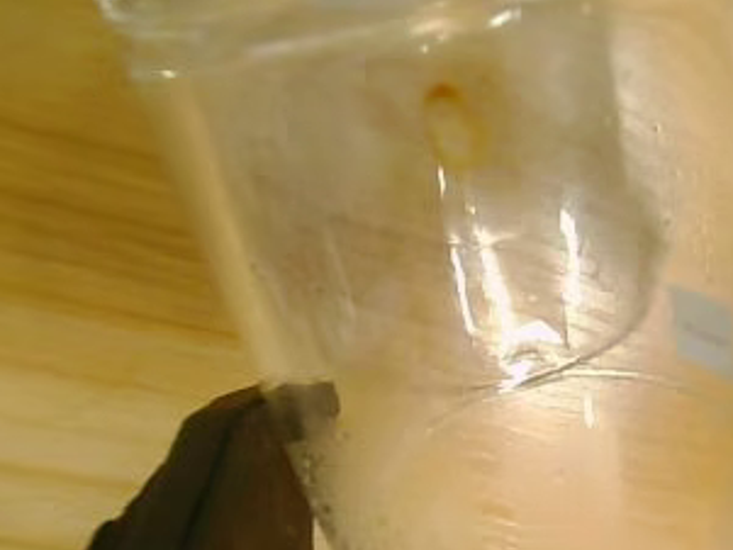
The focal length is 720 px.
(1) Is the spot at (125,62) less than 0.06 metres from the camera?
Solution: No.
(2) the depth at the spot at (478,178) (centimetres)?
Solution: Roughly 11.0 centimetres from the viewpoint.
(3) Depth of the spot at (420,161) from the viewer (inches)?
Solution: Estimated at 4.4 inches.
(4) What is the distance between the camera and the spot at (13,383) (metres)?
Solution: About 0.141 metres.
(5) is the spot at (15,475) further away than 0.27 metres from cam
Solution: No.
